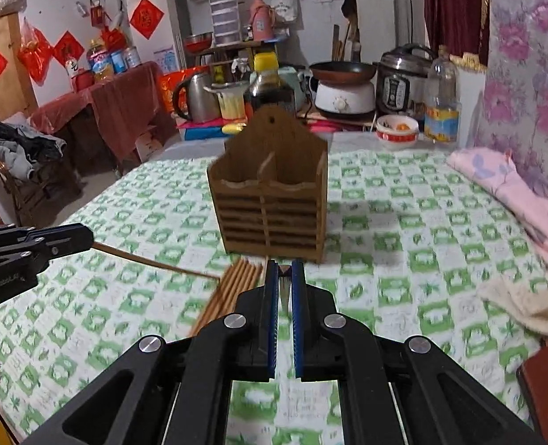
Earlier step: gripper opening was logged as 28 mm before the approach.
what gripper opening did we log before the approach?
28 mm
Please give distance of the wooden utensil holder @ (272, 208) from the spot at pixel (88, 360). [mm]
307
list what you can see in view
A black gripper, wooden sticks, a brown slatted holder, a patterned tablecloth, a pan, a kettle, bottles and red hanging decorations.
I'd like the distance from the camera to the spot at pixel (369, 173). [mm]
550
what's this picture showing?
A black gripper is over a table with a green and white patterned cloth, with wooden sticks and a brown wooden holder in front of it and kitchen items behind.
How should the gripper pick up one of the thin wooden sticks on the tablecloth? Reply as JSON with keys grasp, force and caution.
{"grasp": "pinch one stick across its thin width near the middle", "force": "light", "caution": "avoid dragging the neighbouring sticks or the cloth"}
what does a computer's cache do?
It keeps frequently used data in fast storage so it can be fetched more quickly.
